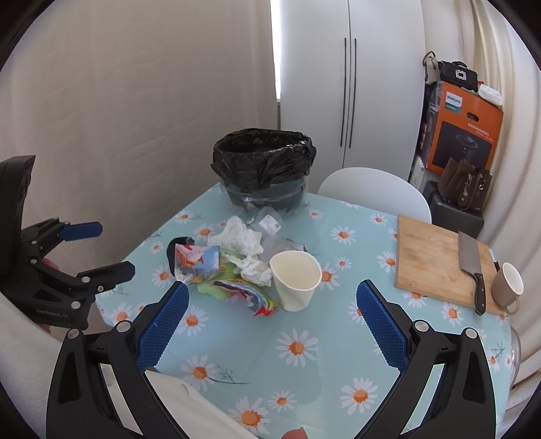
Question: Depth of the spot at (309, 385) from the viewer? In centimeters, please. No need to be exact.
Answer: About 23 centimeters

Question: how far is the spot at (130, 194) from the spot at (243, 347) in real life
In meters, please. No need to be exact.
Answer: About 0.61 meters

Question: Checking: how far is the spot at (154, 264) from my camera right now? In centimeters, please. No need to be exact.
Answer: About 42 centimeters

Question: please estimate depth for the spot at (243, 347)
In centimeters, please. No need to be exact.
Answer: About 28 centimeters

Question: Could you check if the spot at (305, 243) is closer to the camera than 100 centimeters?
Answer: Yes

